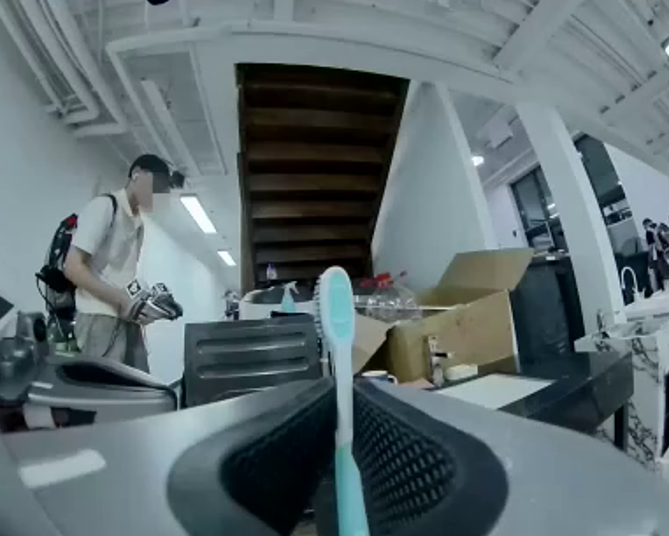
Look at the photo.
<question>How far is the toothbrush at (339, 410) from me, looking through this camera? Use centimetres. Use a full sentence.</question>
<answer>From the viewpoint of this photo, the toothbrush at (339, 410) is 10.9 centimetres away.</answer>
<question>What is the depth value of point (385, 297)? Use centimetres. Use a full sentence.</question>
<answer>Point (385, 297) appears at a camera distance of 112.5 centimetres.</answer>
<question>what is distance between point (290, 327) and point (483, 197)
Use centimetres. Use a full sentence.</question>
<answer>The estimated distance from point (483, 197) to point (290, 327) is 129.6 centimetres.</answer>
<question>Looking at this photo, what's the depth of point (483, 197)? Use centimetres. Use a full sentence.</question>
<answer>The estimated depth of point (483, 197) from the camera is 141.1 centimetres.</answer>
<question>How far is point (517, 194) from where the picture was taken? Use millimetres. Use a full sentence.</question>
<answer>Point (517, 194) has a depth from the camera of 6175 millimetres.</answer>
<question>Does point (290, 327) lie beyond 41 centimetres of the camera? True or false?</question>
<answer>True</answer>
